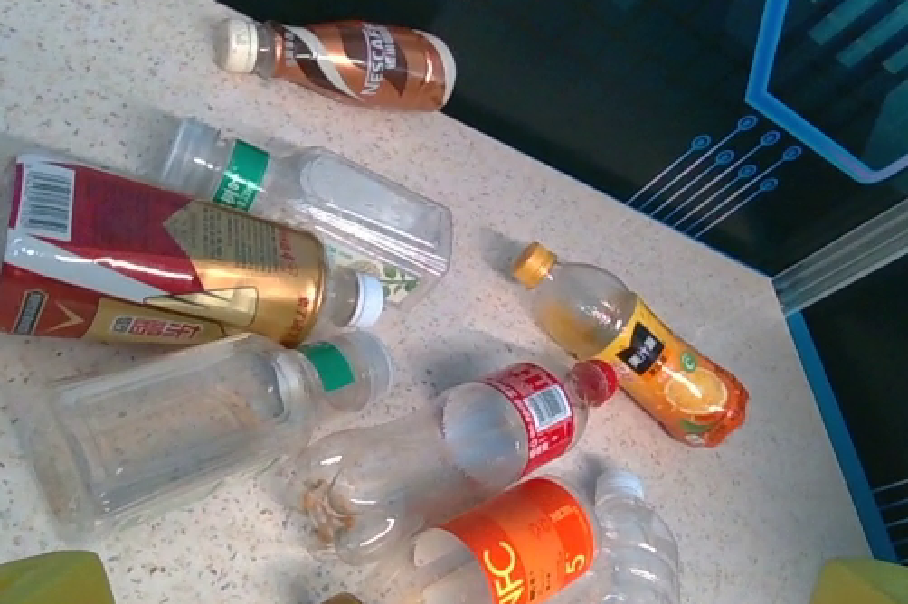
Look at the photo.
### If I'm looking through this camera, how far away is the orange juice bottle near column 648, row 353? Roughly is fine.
About 50 centimeters

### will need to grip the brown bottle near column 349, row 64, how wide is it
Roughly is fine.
About 5 centimeters

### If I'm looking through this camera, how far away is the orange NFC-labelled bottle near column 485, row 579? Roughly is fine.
About 32 centimeters

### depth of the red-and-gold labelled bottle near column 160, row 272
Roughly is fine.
About 29 centimeters

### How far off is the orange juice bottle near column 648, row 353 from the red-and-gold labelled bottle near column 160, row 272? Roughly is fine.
About 34 centimeters

